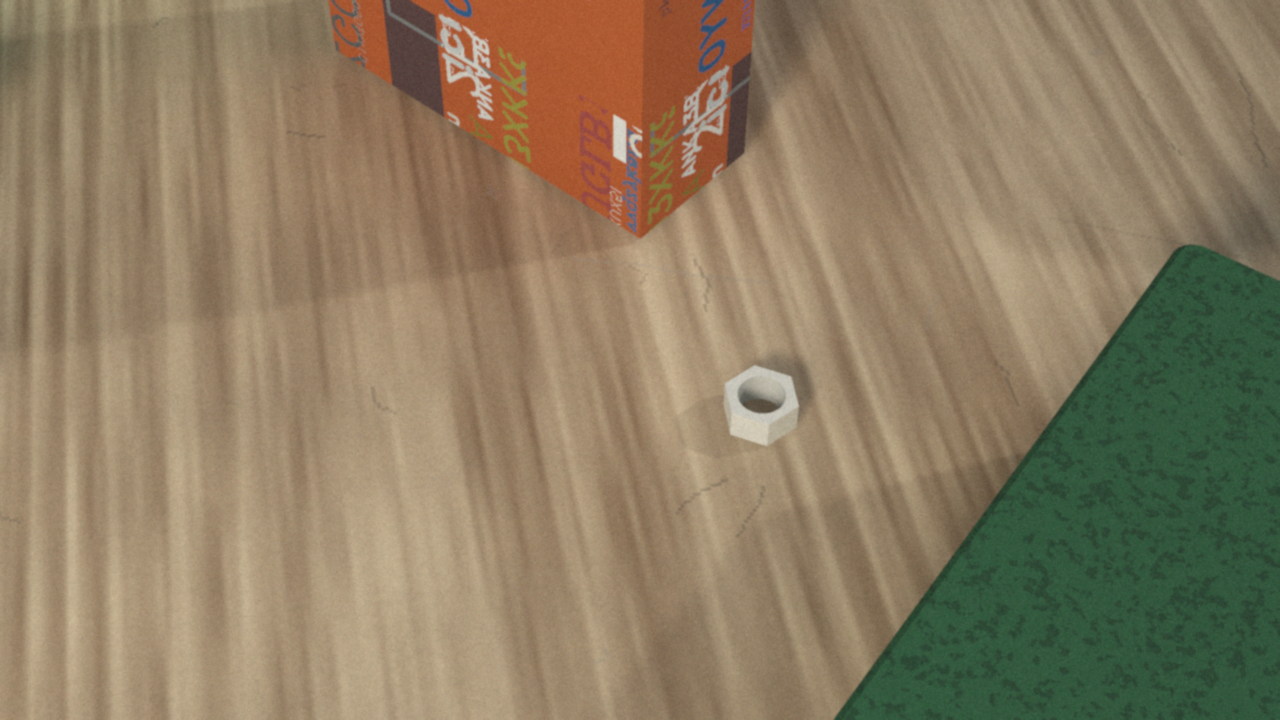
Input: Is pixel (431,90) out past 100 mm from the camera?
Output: Yes.
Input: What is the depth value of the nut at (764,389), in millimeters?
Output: The nut at (764,389) sits about 271 mm away.
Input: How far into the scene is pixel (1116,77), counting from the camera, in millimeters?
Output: 320 mm.
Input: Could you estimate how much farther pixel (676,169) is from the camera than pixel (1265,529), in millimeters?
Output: About 79 mm.
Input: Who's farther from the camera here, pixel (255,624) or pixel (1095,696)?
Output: Farther: pixel (255,624)
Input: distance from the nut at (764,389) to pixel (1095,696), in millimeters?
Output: Straight line: 86 mm.
